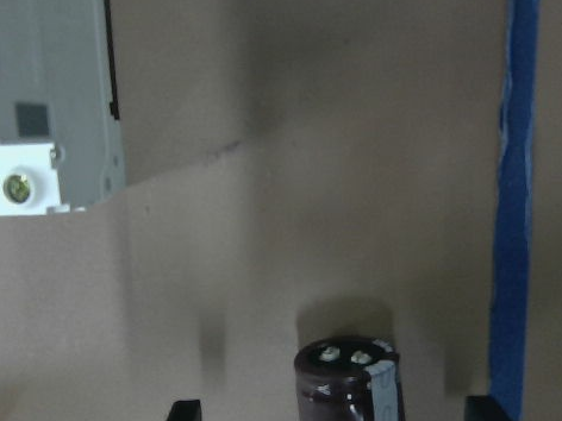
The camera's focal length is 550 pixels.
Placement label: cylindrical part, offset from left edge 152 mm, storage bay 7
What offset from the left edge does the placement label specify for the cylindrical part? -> The label specifies an offset of 152 mm from the left edge.
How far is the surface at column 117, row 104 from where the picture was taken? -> 163mm
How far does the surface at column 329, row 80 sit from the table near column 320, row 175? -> 28mm
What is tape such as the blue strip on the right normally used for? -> Masking or marking off surfaces
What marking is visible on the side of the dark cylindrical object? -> A pale grey stripe runs down its side.
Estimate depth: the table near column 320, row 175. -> 165mm
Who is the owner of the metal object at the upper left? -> The photo does not show who owns the metal object, so I cannot tell.
